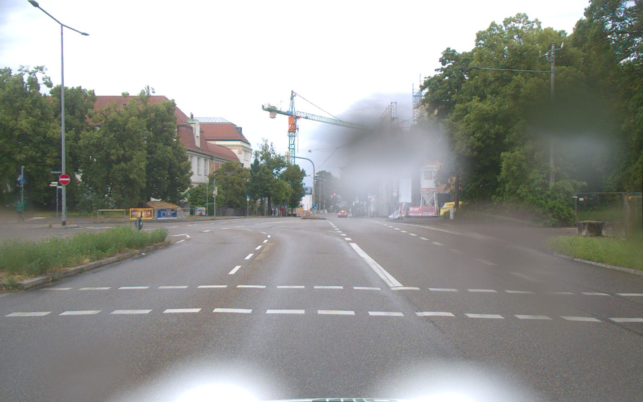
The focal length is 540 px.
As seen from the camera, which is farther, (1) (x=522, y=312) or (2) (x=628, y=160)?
(2) (x=628, y=160)

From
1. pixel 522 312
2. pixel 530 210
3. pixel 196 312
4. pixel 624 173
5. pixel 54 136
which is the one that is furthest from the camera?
pixel 54 136

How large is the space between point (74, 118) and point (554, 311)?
191ft

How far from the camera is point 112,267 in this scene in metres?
14.0

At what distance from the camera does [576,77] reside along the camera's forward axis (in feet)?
124

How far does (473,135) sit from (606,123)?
18.3 m

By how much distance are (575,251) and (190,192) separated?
189ft

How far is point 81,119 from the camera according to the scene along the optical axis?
59.4 m

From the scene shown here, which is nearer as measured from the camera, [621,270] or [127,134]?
[621,270]

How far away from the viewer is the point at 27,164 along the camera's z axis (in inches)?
1893

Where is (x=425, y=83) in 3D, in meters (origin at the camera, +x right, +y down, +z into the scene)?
(8.53, -9.43, 46.83)

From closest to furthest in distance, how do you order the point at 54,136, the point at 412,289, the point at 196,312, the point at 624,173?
1. the point at 196,312
2. the point at 412,289
3. the point at 624,173
4. the point at 54,136

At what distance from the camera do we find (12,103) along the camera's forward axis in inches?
1937

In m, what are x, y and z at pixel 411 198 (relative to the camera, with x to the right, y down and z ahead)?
(11.24, 0.15, 71.89)

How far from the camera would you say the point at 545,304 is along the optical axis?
337 inches

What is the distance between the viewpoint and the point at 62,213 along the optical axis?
5425 cm

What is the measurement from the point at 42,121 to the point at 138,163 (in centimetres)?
1003

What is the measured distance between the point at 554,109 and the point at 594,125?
50.6ft

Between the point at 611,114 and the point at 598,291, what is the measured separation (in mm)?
12491

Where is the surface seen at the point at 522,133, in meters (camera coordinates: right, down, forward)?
(13.25, -4.13, 36.64)

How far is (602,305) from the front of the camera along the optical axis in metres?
8.66

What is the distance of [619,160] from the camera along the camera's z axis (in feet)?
66.3

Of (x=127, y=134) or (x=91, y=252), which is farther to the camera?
(x=127, y=134)
